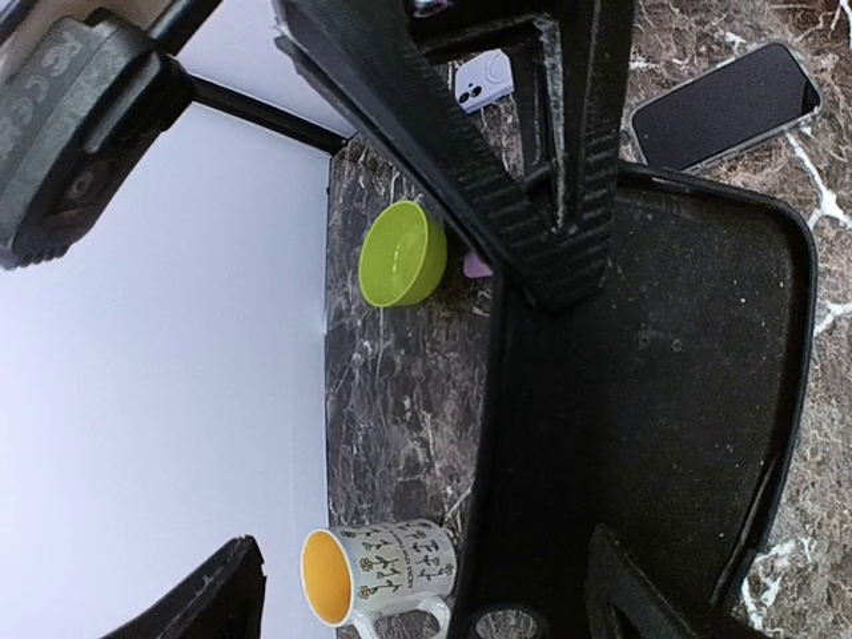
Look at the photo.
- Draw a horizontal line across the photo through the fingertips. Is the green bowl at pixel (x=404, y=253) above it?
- Yes.
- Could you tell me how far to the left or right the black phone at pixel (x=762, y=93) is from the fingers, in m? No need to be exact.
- For the black phone at pixel (x=762, y=93): 0.24 m to the right.
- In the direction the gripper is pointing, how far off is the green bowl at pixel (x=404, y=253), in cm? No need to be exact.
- Looks like 43 cm.
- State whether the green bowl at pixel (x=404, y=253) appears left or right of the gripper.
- Looks like left.
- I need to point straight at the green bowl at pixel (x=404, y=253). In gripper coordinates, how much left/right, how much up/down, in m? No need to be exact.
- The alignment correction needed for the green bowl at pixel (x=404, y=253) in the tool frame is 0.02 m to the left and 0.05 m down.
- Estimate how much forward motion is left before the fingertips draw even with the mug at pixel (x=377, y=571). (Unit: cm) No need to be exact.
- Roughly 15 cm.
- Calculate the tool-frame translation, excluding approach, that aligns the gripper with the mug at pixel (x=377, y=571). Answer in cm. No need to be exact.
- In the gripper's frame, pointing the fingers straight at the mug at pixel (x=377, y=571) calls for a shift of 3 cm to the left and 22 cm down.
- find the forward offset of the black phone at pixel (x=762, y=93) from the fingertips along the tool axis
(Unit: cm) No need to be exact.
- Around 21 cm to go.
